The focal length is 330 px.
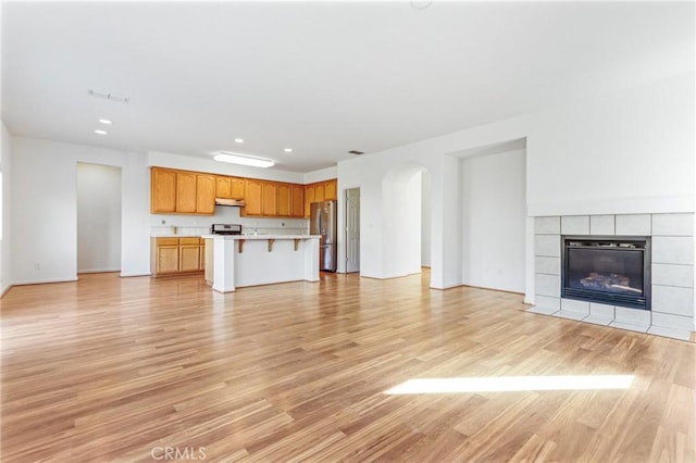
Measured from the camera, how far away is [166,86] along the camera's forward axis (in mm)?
3723

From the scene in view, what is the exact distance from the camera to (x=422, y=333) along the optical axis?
3.27m

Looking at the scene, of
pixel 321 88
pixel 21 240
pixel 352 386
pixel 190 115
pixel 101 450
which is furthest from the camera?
pixel 21 240

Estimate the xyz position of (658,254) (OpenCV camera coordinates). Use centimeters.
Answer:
(332, 25, 350)

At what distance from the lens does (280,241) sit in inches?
245

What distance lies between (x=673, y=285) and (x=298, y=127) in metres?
5.09

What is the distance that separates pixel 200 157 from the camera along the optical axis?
7.50 m

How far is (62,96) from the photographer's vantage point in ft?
13.2

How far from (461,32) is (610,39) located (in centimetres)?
131

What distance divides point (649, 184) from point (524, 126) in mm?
1596

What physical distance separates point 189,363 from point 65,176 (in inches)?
247

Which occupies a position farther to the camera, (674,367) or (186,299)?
(186,299)

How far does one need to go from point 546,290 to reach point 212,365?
4161 millimetres

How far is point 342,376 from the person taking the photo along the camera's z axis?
2.30 m

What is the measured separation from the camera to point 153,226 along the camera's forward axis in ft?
24.2

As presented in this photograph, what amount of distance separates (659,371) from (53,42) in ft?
18.2

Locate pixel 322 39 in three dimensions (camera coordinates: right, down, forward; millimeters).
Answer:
(-218, -1640, 2799)

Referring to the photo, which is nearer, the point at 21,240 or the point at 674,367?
the point at 674,367

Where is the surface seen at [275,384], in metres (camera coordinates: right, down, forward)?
(-0.48, 1.02, 2.18)

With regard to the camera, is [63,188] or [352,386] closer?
[352,386]

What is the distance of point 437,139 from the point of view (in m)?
5.75

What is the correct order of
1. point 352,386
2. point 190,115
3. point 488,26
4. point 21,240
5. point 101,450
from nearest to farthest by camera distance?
point 101,450 → point 352,386 → point 488,26 → point 190,115 → point 21,240

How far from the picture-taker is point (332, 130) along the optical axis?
5418 mm
